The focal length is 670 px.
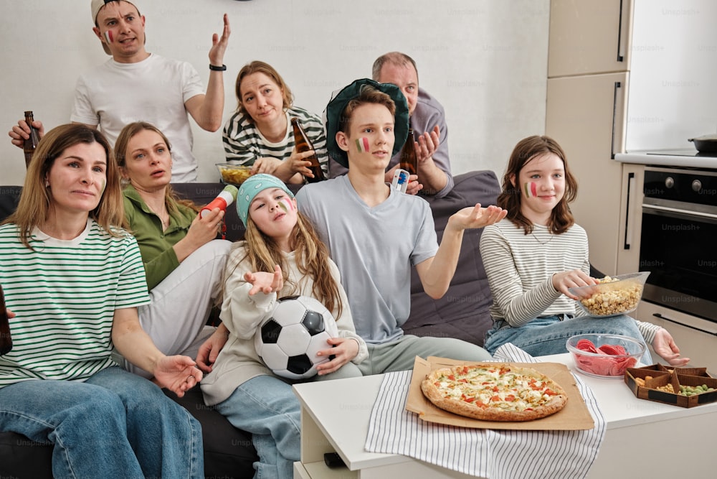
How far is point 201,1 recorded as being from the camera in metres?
3.10

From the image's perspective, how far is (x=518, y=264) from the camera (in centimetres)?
215

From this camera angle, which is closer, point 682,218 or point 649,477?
point 649,477

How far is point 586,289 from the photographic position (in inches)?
72.6

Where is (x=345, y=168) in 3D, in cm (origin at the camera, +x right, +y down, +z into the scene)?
(-5, -27, 252)

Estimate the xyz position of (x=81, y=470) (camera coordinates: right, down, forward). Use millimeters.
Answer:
(-616, 513, 1479)

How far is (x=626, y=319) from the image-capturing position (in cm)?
191

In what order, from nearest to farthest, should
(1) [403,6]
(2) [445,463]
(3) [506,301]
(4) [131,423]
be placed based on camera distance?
1. (2) [445,463]
2. (4) [131,423]
3. (3) [506,301]
4. (1) [403,6]

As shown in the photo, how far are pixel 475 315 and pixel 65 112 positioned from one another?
200 cm

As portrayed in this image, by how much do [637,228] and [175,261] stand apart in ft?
7.63

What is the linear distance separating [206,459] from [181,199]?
3.57ft

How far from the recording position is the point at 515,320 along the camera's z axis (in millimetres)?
2061

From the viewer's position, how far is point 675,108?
3.44 metres

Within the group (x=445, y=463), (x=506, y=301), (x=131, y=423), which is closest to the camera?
(x=445, y=463)

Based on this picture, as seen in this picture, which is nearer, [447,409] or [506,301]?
[447,409]

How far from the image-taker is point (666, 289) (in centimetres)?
313

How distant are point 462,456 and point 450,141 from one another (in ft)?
8.95

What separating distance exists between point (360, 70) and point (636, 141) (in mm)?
1459

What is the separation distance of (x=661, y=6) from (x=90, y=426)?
319 centimetres

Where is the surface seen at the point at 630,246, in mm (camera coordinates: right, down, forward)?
(1359, 36, 3324)

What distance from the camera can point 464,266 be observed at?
2.71 m

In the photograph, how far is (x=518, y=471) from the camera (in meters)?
1.26

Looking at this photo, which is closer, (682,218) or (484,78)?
(682,218)
